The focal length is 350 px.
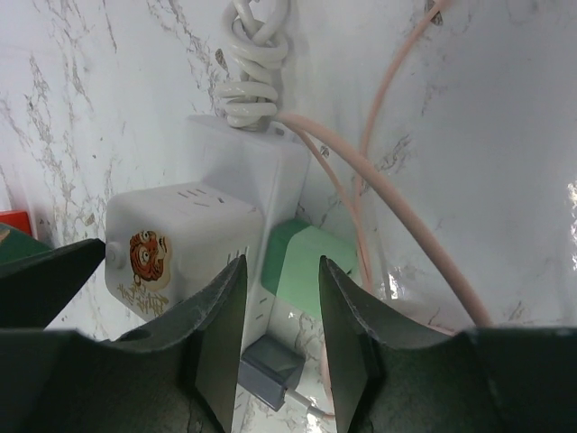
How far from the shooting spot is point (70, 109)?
345 millimetres

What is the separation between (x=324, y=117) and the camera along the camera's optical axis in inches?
7.51

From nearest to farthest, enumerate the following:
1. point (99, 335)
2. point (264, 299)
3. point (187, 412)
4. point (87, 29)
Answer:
point (187, 412)
point (264, 299)
point (87, 29)
point (99, 335)

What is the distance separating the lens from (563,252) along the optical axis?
0.464 ft

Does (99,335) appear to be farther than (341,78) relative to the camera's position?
Yes

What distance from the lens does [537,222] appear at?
0.144 m

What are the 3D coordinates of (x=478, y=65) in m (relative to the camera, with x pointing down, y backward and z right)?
(-0.064, -0.146, 0.080)

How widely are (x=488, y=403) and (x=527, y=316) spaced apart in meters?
0.151

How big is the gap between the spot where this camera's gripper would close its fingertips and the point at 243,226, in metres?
0.037

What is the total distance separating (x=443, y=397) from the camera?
1.63 inches

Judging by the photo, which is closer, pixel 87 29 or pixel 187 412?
pixel 187 412

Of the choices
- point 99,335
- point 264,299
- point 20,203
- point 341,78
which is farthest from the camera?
point 20,203

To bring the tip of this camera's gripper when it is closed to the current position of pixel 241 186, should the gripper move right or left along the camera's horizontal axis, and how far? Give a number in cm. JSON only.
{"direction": "left", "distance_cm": 2.3}

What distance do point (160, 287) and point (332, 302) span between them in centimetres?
8.4

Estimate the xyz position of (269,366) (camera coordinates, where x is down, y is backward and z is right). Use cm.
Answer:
(9.2, -21.7, -1.1)

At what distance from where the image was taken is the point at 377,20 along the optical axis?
166 millimetres

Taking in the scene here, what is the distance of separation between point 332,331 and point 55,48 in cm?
38.9

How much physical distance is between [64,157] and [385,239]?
0.352 meters

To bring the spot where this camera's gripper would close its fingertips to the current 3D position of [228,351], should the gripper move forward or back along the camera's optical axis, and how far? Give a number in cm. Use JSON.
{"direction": "back", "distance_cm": 4.8}

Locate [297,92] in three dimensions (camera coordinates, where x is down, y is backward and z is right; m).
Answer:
(-0.070, -0.197, 0.006)

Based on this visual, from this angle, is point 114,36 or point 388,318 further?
point 114,36

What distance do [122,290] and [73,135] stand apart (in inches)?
9.97

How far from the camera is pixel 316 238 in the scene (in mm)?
189

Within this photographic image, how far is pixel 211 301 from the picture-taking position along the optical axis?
0.097m

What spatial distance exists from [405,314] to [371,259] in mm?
33

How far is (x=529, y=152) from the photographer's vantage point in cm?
14.2

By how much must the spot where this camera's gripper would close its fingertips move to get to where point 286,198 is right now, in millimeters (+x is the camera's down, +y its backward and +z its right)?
(-31, -45, 1)
